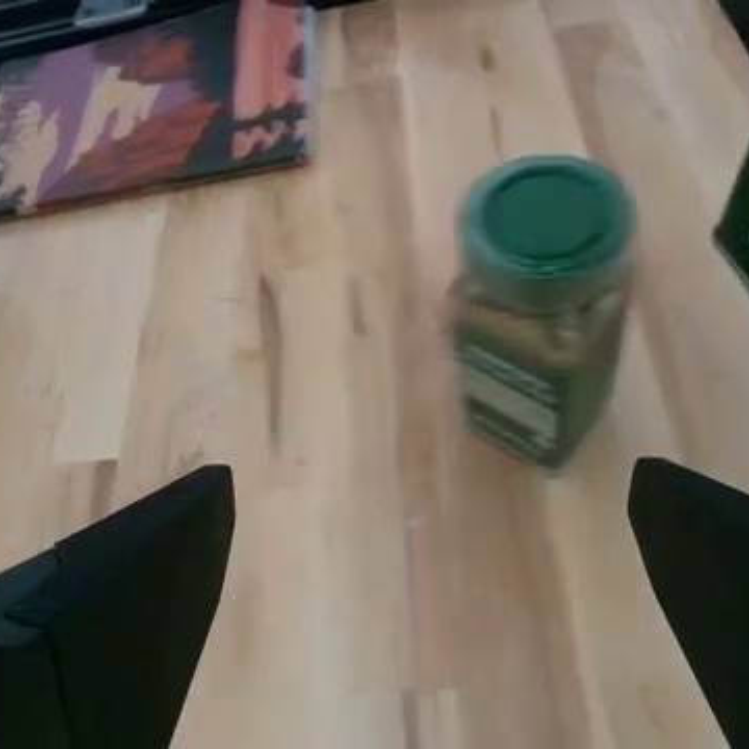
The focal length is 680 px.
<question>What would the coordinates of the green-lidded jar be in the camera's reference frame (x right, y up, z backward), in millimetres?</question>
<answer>(43, 21, -179)</answer>
